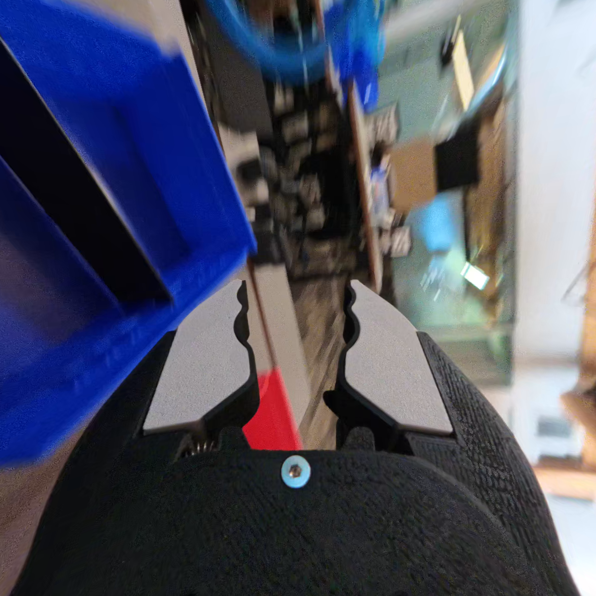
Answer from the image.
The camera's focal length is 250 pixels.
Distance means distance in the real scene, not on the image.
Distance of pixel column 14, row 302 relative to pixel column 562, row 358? 4.96 m
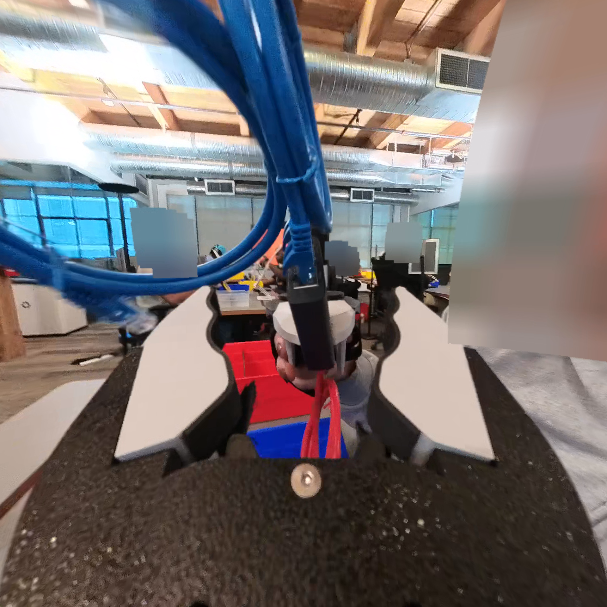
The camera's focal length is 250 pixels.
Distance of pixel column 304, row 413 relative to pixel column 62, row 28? 3.09 m
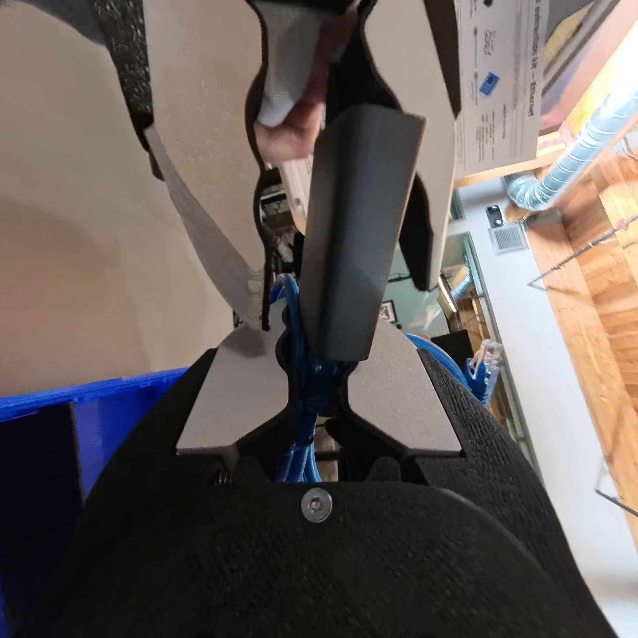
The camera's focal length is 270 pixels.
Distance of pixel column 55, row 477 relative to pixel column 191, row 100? 0.22 m
